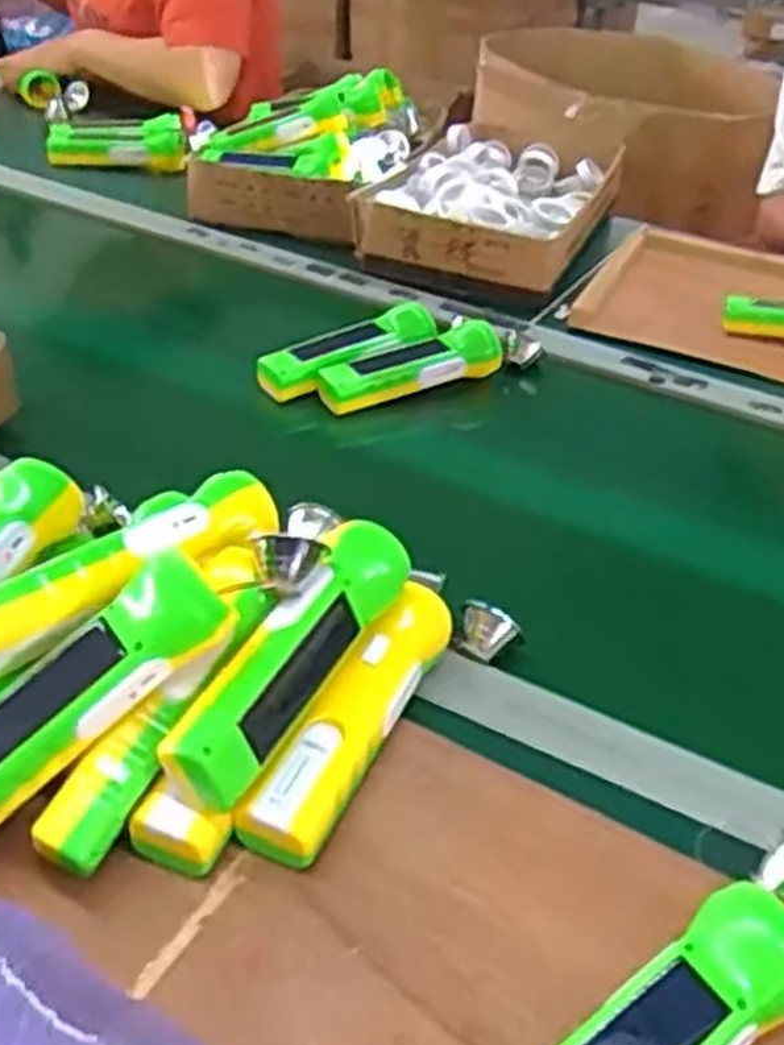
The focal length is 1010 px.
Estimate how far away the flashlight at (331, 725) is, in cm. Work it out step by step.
Endpoints: (436, 591), (259, 856)
True span ≈ 16.7 cm
Span in the image = √((436 − 259)² + (856 − 591)²) = 319 px
Depth = focal length × true span / span in the image = 1010 × 16.7 / 319 = 52.9 cm
